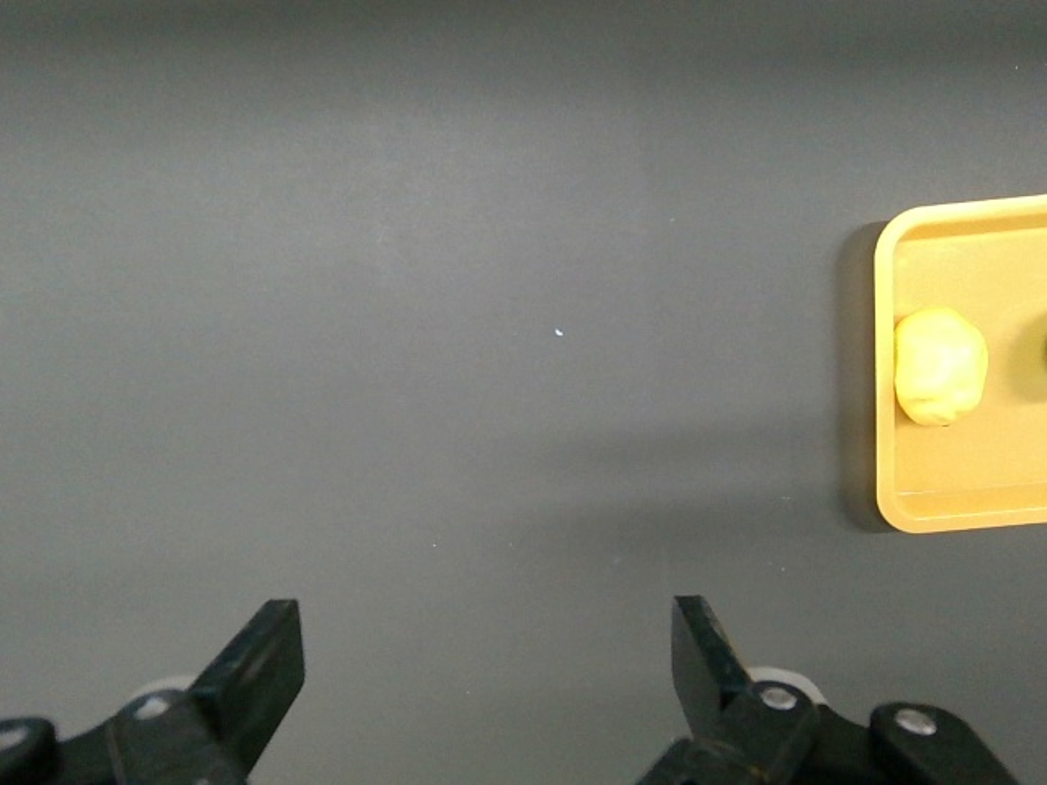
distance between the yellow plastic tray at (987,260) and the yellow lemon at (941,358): 10.6 cm
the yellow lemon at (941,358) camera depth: 47.6 cm
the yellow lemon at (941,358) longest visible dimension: 9.0 cm
